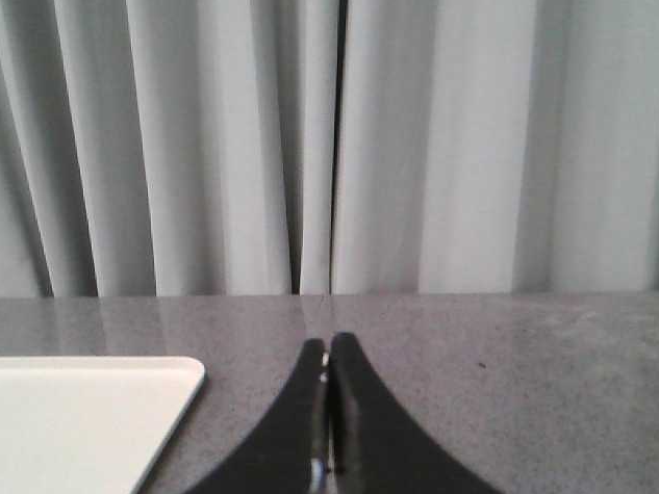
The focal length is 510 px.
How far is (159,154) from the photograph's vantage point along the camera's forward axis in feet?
2.14

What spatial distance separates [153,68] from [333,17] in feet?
0.74

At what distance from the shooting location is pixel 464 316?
0.60 metres

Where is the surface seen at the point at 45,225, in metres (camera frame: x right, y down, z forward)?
(-0.384, -0.030, 0.695)

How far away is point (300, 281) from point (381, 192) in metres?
0.16

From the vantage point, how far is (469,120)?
63.9 cm

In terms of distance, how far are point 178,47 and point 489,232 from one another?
458 mm

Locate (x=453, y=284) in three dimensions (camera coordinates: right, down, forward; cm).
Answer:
(16.9, 5.1, 70.4)

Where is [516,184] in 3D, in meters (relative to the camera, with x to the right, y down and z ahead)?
(0.229, -0.077, 0.630)

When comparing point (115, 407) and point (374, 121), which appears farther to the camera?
point (374, 121)

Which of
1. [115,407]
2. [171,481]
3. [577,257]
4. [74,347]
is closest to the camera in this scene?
[171,481]

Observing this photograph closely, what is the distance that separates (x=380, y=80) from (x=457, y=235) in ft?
0.74

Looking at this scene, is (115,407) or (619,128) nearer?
(115,407)

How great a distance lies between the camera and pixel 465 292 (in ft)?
2.29

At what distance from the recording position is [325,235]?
2.197 ft

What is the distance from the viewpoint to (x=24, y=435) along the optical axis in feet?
1.32

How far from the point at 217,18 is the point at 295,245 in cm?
29.9

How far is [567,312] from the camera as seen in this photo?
0.60 meters

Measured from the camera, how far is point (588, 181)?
2.171 ft

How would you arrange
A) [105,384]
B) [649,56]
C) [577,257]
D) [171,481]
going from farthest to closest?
[577,257] > [649,56] > [105,384] > [171,481]

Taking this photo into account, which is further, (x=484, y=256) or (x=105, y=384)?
(x=484, y=256)

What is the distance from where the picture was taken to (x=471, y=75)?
2.050 feet

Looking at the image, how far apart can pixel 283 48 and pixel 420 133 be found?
0.669 ft
